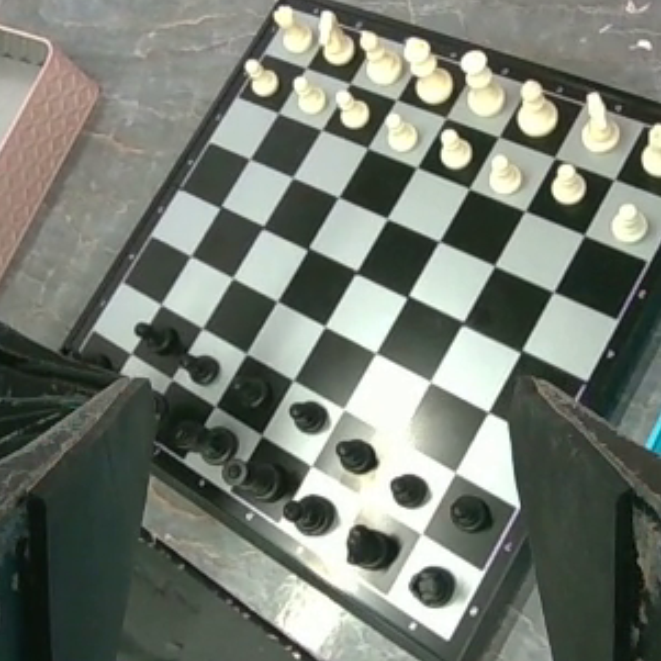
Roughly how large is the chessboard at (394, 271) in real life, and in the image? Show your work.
Physical size ~ 27.9 cm
Opposite edges: (252, 541), (508, 58)
Size in pixels = sqrt((508 - 252)**2 + (541 - 58)**2) = 547 px
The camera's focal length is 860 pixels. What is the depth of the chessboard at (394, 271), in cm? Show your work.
Depth = focal length * physical size / size in pixels = 860 * 27.9 / 547 = 43.9 cm
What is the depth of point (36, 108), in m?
0.522
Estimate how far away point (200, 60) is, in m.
0.547
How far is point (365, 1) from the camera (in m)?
0.518
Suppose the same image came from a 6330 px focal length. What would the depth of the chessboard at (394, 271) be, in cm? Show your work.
Depth = focal length * physical size / size in pixels = 6330 * 27.9 / 547 = 322.9 cm
